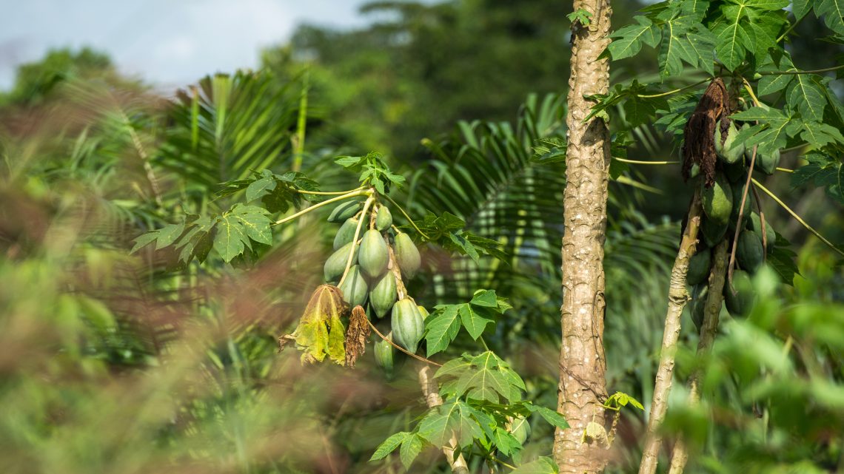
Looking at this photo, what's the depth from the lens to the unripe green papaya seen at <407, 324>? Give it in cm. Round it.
Approximately 424 centimeters
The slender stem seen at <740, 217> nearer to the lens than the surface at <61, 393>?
Yes
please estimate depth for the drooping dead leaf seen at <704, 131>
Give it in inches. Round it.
Approximately 160 inches
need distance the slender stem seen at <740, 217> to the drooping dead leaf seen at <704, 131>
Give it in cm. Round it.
Approximately 31 centimeters
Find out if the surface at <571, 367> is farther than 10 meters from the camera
No
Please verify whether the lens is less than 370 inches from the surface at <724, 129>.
Yes
